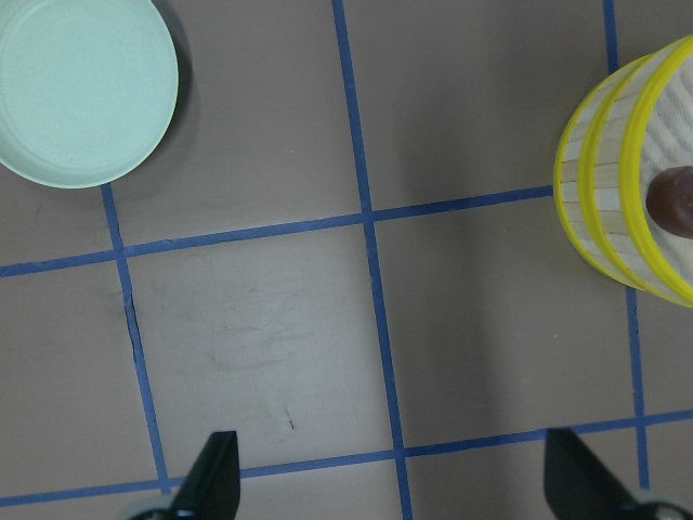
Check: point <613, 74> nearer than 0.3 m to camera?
nope
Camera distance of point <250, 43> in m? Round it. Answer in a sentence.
From the lens, point <250, 43> is about 0.46 m away.
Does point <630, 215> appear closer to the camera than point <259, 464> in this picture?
yep
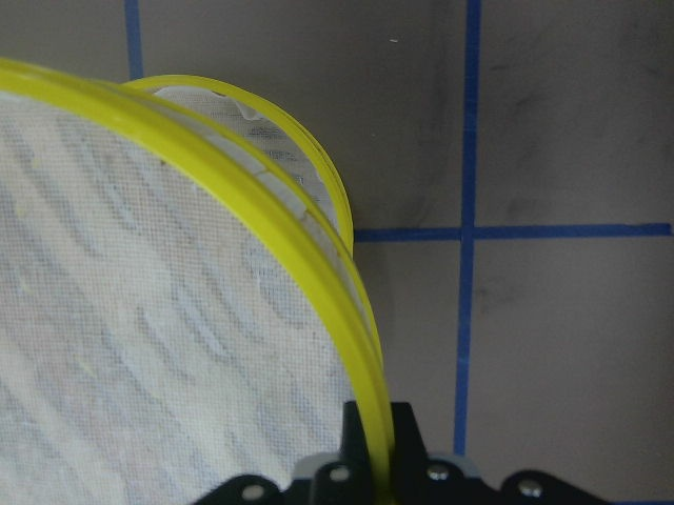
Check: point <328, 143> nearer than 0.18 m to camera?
nope
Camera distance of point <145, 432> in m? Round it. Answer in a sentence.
From the lens, point <145, 432> is about 0.17 m away.
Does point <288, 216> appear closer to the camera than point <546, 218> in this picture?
yep
